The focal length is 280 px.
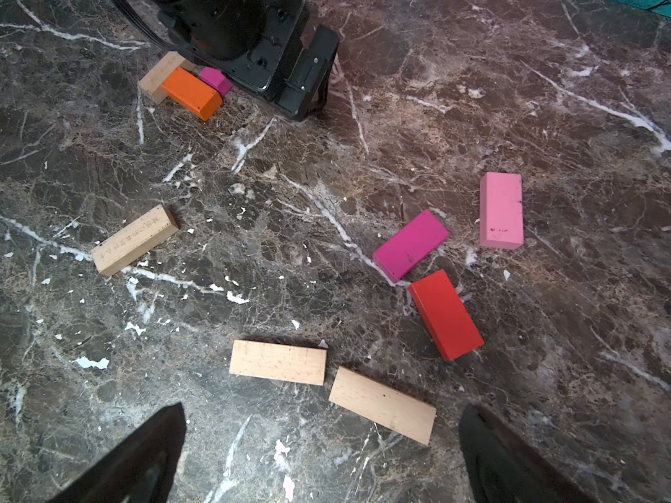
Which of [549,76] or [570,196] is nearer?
[570,196]

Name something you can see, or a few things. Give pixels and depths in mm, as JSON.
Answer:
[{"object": "counter", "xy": [573, 130], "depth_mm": 287}]

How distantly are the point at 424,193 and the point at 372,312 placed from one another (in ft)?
0.380

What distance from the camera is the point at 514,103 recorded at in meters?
0.296

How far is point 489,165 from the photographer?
0.277 meters

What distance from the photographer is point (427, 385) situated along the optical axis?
0.735 ft

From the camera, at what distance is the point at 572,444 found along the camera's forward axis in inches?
8.34

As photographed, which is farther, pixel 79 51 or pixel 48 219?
pixel 79 51

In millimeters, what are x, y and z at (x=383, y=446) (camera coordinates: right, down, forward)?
(36, 138, 212)

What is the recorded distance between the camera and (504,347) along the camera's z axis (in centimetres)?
23.1

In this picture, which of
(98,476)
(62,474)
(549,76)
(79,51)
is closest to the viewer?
(98,476)

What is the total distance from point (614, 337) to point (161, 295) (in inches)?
14.91

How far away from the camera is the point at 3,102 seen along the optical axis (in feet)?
1.040

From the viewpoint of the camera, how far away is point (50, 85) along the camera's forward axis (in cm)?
32.3

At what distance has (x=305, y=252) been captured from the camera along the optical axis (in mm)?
257

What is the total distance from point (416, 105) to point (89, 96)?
0.371 metres

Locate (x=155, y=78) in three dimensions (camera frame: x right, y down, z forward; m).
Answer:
(-0.197, -0.176, 0.301)

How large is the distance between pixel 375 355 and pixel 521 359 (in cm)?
11.3
